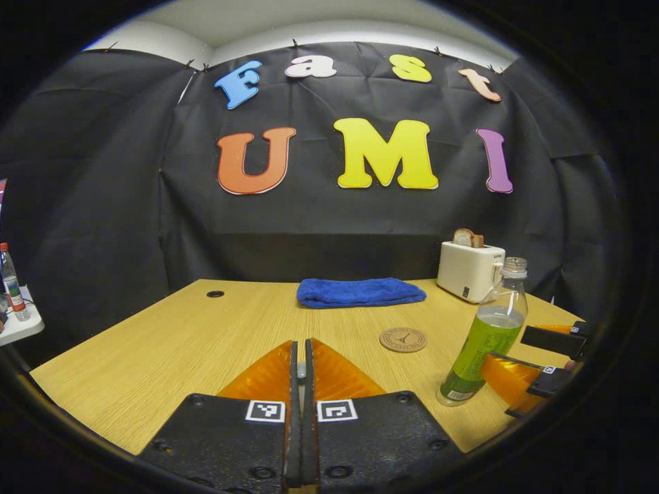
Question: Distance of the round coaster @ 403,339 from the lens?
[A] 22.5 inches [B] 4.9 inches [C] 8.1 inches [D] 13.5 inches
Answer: D

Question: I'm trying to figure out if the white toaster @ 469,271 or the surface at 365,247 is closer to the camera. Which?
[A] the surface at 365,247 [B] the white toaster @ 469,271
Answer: B

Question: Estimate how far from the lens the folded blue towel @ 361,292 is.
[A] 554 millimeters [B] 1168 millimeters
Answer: A

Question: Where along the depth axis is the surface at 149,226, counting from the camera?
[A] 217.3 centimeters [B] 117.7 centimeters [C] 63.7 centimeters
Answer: C

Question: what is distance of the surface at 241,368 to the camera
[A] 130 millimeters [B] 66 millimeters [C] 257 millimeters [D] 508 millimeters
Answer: C

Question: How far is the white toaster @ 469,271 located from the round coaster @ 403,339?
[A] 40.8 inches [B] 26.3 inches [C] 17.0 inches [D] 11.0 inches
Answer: D

